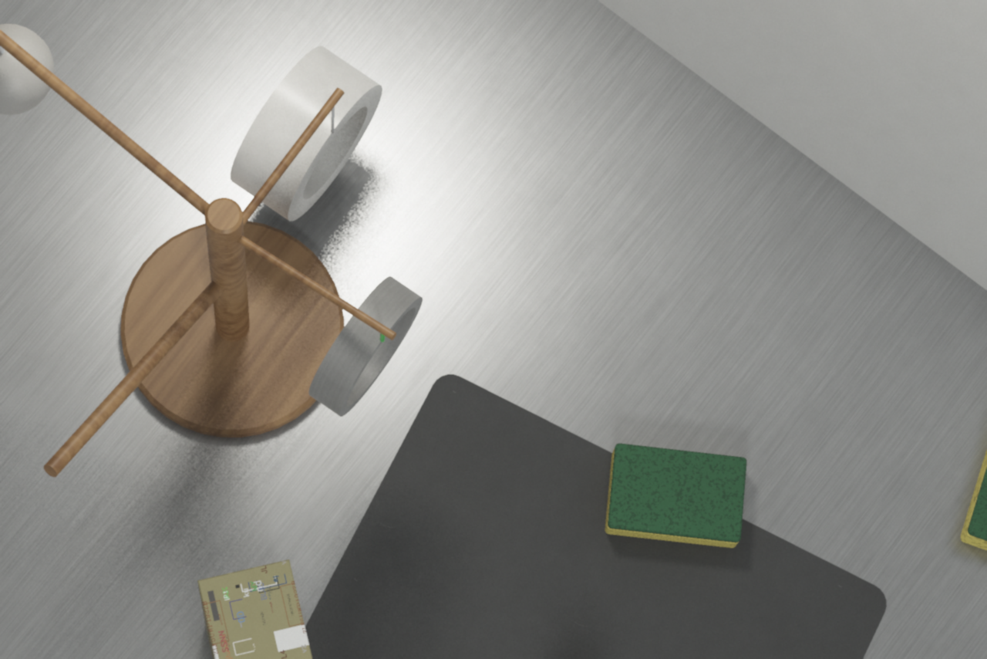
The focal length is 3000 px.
[request] camera to point (178,474) distance pls
Measure in centimetres.
[reply] Roughly 207 cm
[request] Along the viewing direction, how far away is the sponge @ (675,495) (centimetres)?
[reply] Roughly 207 cm
[request] Distance of point (273,327) from the lens (centimetres)?
[reply] Roughly 209 cm
[request] If I'm looking through this camera, how far away is point (93,467) (centimetres)?
[reply] Roughly 207 cm
[request] Distance, point (719,27) to the sponge @ (675,495) (centimetres)?
[reply] Roughly 33 cm
[request] Compute the depth of point (677,467) in camera coordinates. Measure in centimetres.
[reply] Roughly 207 cm
[request] Tell me the distance from the viewpoint to point (69,98). Measure in centimetres.
[reply] Roughly 183 cm
